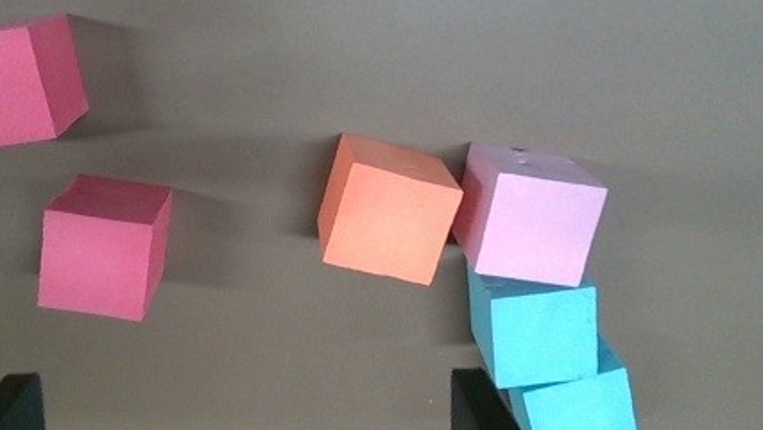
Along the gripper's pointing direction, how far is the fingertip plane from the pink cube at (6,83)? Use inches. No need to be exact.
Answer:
8 in forward.
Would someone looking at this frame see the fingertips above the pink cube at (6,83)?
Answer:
No.
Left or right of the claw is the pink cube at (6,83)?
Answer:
The answer is left.
